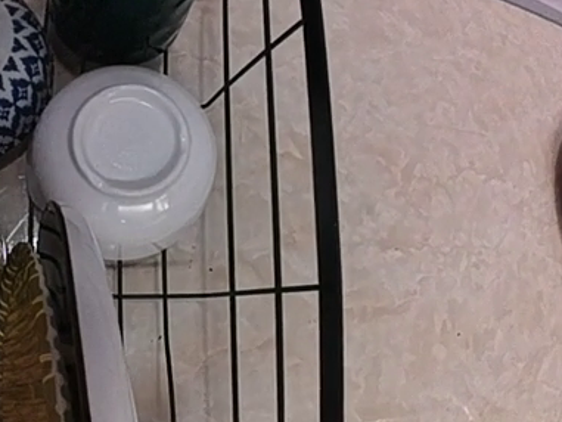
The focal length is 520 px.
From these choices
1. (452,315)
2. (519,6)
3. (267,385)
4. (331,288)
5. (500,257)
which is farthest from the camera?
(519,6)

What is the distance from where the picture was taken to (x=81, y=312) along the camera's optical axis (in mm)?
128

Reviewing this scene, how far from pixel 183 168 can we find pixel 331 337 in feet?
0.38

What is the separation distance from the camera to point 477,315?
43.3cm

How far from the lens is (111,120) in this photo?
24.5 cm

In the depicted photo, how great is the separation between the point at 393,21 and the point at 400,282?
231 millimetres

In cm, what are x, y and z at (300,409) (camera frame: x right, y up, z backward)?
(1.4, -13.8, -34.6)

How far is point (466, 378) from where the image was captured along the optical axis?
41.7cm

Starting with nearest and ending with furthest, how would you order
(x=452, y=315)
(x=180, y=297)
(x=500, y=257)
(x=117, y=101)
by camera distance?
(x=117, y=101), (x=180, y=297), (x=452, y=315), (x=500, y=257)

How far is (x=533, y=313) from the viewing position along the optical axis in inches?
18.46

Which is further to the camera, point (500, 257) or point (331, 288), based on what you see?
point (500, 257)

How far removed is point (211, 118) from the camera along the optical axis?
0.35m

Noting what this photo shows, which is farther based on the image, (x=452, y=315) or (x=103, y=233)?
(x=452, y=315)

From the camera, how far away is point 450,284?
1.389 feet

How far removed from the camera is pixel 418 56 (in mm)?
451

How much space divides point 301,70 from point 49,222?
26.7cm

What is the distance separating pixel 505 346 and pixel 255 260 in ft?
0.86

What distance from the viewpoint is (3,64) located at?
23.2 centimetres

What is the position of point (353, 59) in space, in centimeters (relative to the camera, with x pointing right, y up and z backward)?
(6.0, 12.4, -41.6)

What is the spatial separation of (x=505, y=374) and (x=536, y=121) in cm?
26.8

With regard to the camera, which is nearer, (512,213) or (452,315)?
(452,315)

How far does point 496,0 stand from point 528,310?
34.1 centimetres

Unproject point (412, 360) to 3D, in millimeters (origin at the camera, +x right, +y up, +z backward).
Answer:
(105, -118, -394)
